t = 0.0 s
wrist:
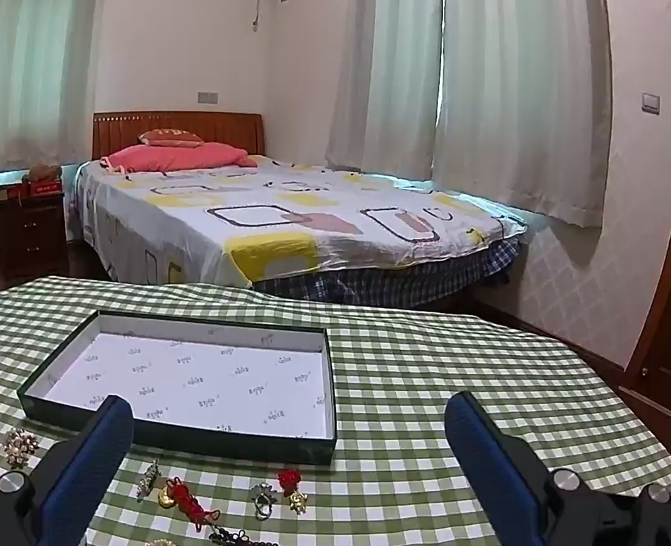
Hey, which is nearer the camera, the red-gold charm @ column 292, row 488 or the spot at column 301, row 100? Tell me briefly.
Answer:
The red-gold charm @ column 292, row 488 is closest.
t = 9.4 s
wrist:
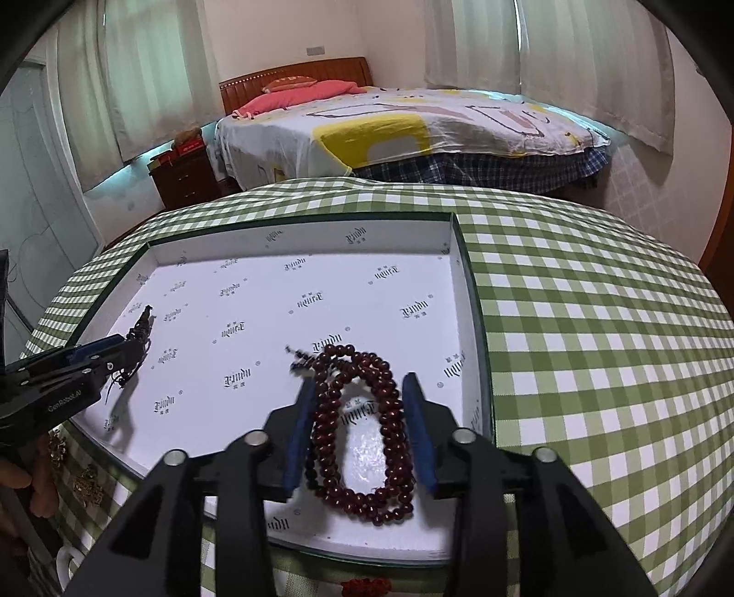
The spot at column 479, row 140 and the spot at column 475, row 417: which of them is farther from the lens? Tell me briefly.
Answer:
I'd go with the spot at column 479, row 140.
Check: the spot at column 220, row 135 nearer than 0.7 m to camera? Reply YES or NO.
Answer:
NO
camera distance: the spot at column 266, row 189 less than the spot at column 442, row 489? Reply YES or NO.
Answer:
NO
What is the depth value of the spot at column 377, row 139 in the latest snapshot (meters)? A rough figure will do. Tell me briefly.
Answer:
It's roughly 0.4 m from the lens.
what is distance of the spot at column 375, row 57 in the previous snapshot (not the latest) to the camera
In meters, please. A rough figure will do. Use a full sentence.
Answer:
The camera is 2.0 m from the spot at column 375, row 57 in the previous snapshot (not the latest).
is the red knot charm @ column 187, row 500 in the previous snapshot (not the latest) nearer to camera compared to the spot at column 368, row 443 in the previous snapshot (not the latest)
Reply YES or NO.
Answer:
YES
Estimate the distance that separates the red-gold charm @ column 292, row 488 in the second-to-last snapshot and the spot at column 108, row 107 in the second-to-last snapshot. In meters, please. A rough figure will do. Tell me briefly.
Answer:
roughly 2.7 m
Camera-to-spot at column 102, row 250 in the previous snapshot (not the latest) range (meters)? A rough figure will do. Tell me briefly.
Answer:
The depth is 1.5 m.
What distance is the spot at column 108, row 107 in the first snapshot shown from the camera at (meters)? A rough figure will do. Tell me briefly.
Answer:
2.1 m.
